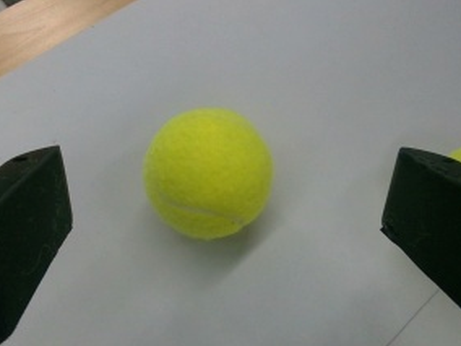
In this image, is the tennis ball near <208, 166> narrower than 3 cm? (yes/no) no
